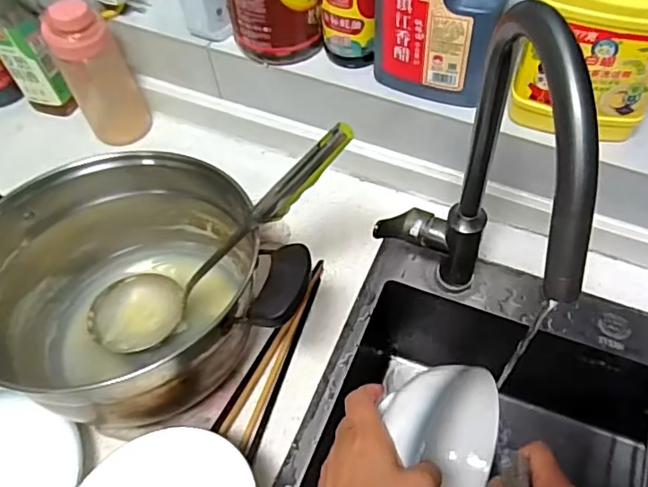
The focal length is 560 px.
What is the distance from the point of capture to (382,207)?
2.341 feet

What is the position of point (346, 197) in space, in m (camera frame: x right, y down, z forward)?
(0.034, -0.061, 0.722)

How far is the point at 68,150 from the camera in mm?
809

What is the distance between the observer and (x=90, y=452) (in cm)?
57.2

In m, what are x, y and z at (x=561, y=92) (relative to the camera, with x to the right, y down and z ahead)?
(0.125, -0.080, 0.274)

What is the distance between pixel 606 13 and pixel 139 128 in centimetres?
60.7

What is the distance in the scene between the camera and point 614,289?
618 millimetres

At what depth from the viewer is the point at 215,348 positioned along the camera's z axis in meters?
0.504

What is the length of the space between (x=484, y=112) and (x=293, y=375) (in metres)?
0.338

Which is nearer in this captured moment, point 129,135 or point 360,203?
point 360,203

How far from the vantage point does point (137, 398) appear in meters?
0.482

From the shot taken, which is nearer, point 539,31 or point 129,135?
point 539,31

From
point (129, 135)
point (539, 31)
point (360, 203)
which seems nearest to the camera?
point (539, 31)

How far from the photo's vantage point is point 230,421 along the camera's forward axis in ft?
1.895

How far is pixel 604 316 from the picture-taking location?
60.7 centimetres

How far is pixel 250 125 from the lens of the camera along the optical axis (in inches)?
30.38

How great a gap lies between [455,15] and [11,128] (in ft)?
2.075

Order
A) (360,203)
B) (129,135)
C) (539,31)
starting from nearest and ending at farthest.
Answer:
1. (539,31)
2. (360,203)
3. (129,135)

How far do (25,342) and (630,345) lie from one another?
62.1 centimetres

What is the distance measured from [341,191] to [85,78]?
1.142ft

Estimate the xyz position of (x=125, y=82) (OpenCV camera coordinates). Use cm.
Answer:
(-24.7, -21.1, 75.9)

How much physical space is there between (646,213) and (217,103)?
1.856ft
